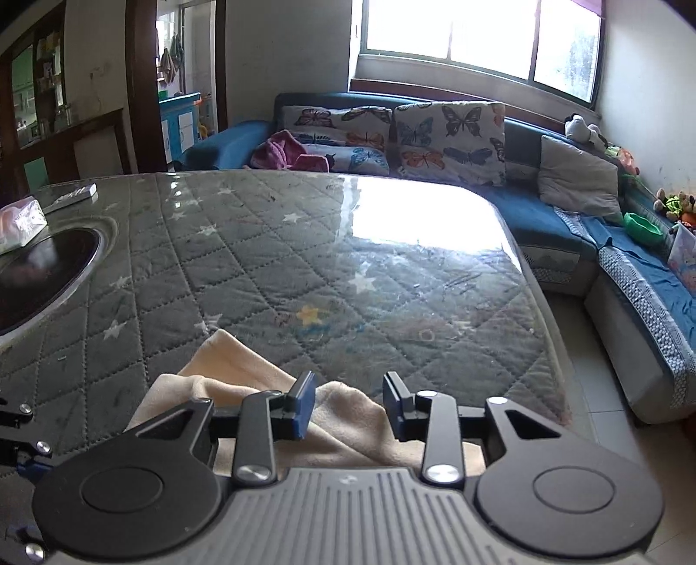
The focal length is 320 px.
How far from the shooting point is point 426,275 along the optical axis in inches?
11.50

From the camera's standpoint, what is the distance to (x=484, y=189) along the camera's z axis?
1.482 metres

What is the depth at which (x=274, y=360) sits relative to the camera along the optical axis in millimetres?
209

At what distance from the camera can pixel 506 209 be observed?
1.299m

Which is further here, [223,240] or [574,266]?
[574,266]

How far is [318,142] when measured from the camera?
1517 millimetres

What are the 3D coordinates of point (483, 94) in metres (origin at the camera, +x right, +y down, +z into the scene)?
(1.043, -1.600, 1.965)

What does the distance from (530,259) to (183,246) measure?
133.9 centimetres

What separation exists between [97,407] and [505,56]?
2996 mm

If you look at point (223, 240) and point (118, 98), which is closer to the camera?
point (223, 240)

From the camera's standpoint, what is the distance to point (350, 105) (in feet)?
5.164

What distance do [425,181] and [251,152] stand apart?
87.3cm

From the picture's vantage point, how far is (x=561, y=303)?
4.392 feet

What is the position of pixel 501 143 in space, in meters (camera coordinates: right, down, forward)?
(0.843, -0.870, 1.481)

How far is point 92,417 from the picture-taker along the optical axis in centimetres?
15.3

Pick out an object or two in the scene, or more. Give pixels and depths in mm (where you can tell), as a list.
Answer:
- grey quilted star-pattern cover [304, 260]: 301 mm
- blue sofa [565, 243]: 1171 mm
- tissue pack [19, 221]
- dark round dish [39, 270]

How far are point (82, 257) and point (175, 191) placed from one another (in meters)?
0.197

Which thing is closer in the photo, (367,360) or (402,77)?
(367,360)
